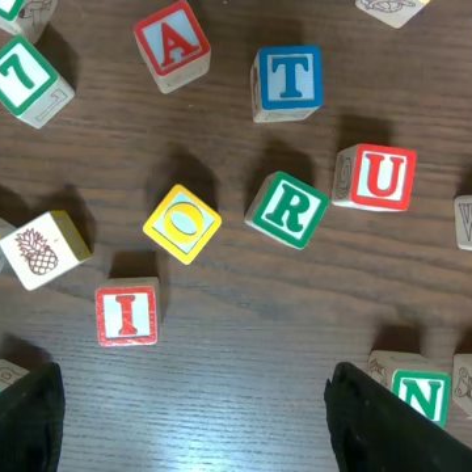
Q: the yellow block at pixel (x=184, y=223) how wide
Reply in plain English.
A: Something like 30 mm.
